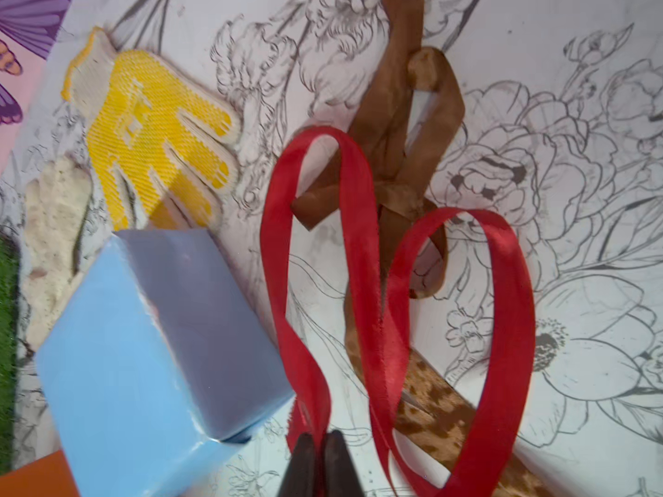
Does the smaller light blue paper-wrapped box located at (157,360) lie closer than 20cm to the tips of the claw? Write 1 for yes and 0 for no.
1
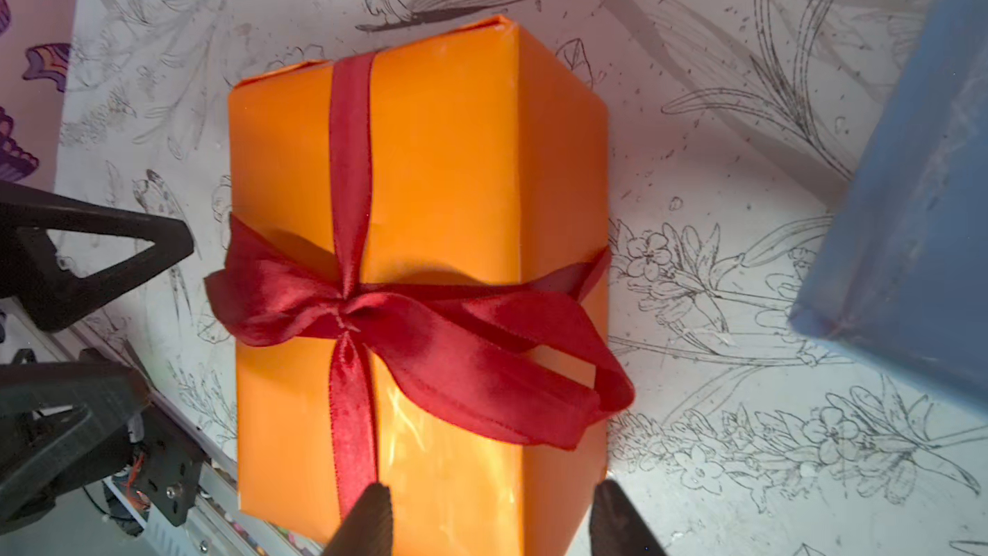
Does the red ribbon lie closer than 8.7cm to the tips of the claw? Write 1 for yes and 0 for no.
1
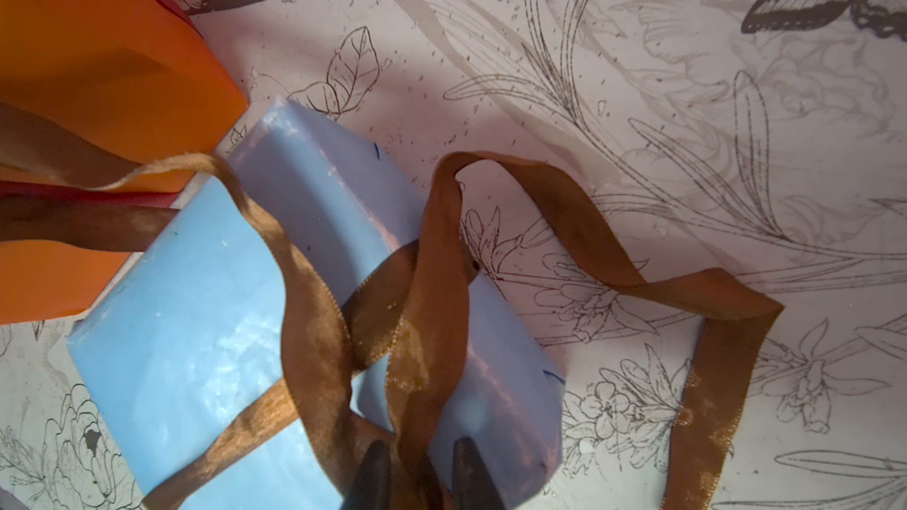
Does the orange gift box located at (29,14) lie closer than 30cm to the tips of the claw? Write 1 for yes and 0 for no.
1
